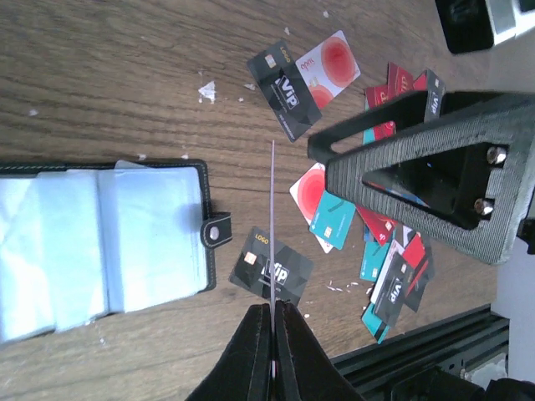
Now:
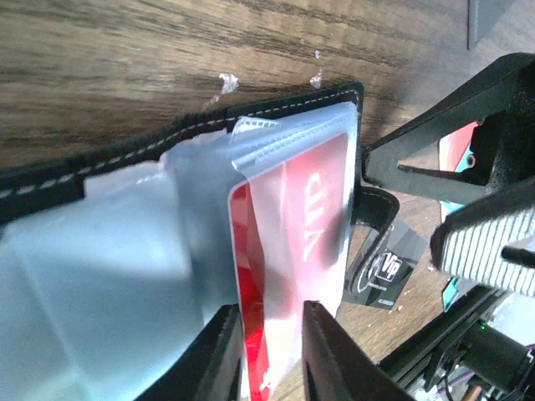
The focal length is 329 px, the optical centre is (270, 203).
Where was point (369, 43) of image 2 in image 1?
[212, 141]
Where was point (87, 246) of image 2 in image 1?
[82, 199]
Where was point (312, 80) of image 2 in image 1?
[182, 156]
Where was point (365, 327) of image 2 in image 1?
hidden
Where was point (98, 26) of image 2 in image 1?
[94, 139]
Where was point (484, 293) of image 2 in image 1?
[437, 342]
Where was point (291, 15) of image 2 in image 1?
[167, 133]
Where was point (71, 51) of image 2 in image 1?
[85, 146]
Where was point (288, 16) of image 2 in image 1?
[165, 133]
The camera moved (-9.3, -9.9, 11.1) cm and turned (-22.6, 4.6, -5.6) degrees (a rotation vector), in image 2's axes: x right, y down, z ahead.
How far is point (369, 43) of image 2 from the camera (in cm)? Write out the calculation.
Same point in image 1: (212, 141)
Lens distortion: small
With the camera's turn undone = (212, 141) rotated by (22.6, -4.6, 5.6) degrees = (186, -24)
Disparity in x = 186 - 369 = -183 px
Pixels from centre = 186 - 270 = -84 px
Depth = (focal length · move right - pixels from centre · move ahead) / disparity = (329 · (-9.3) - (-84) · 11.1) / (-183) = (-3059.7 - (-932.4)) / (-183) = -2127.3 / (-183) = 11.6 cm
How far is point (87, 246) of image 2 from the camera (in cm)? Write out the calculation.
Same point in image 1: (82, 199)
Lens distortion: small
With the camera's turn undone = (82, 199) rotated by (22.6, -4.6, 5.6) degrees = (31, 33)
Disparity in y = 33 - 246 = -213 px
Pixels from centre = 33 - 203 = -170 px
Depth = (focal length · move down - pixels from centre · move ahead) / disparity = (329 · (-9.9) - (-170) · 11.1) / (-213) = (-3257.1 - (-1887)) / (-213) = -1370.1 / (-213) = 6.4 cm
